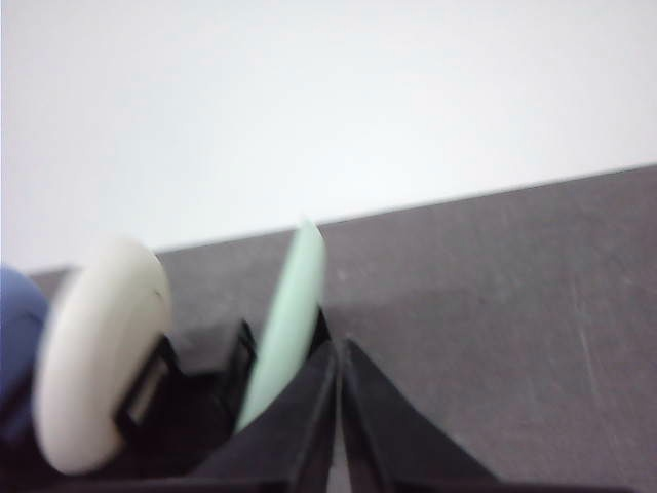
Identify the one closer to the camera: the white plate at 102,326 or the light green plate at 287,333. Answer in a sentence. In this photo, of the white plate at 102,326 and the light green plate at 287,333, the one closer to the camera is the light green plate.
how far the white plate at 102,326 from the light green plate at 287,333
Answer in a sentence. Going straight from the white plate at 102,326 to the light green plate at 287,333 covers 15.6 cm.
